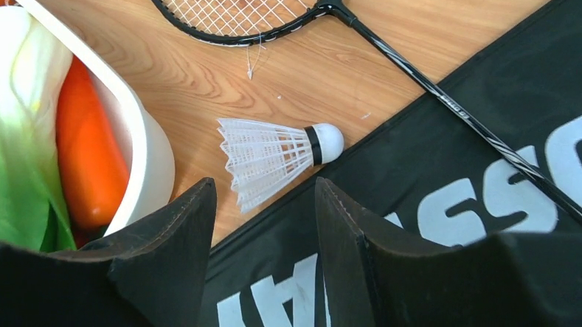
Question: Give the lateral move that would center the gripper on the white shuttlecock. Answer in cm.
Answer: Around 1.0cm right.

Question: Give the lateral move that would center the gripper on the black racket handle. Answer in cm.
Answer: Around 17.2cm right.

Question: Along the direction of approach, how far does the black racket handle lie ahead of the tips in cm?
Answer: Close to 0.7cm.

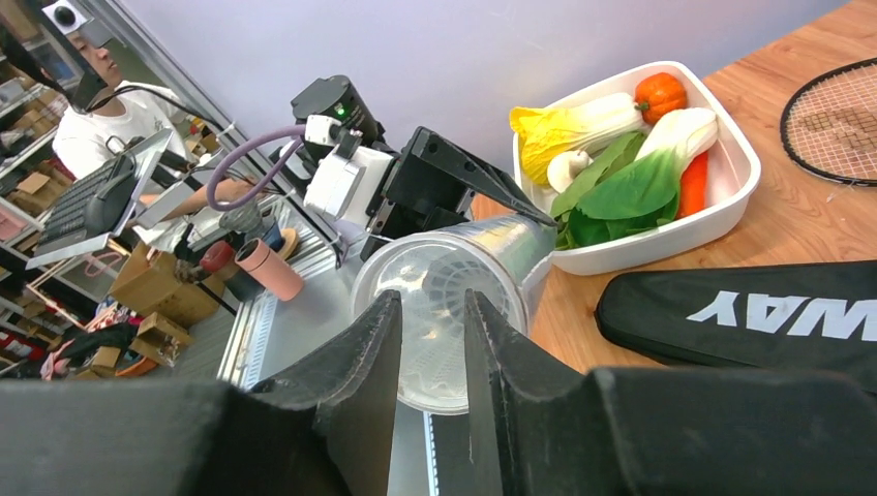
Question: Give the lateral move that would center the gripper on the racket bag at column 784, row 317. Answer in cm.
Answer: Around 34.6cm right.

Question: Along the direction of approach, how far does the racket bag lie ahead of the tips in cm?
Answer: Close to 13.9cm.

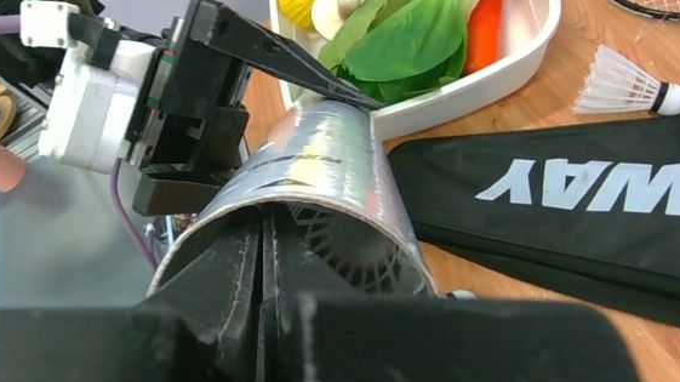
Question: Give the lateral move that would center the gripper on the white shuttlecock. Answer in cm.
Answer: Around 30.2cm right.

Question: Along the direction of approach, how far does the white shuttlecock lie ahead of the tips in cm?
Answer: Close to 23.2cm.

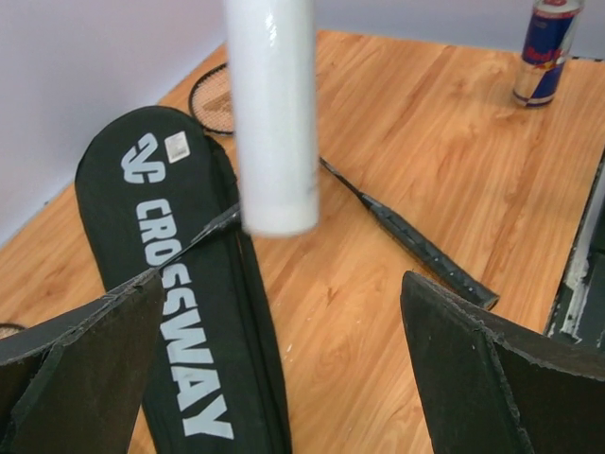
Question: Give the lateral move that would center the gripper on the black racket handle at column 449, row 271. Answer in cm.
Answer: Around 17.1cm right.

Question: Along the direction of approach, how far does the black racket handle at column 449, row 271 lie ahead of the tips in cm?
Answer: Close to 15.3cm.

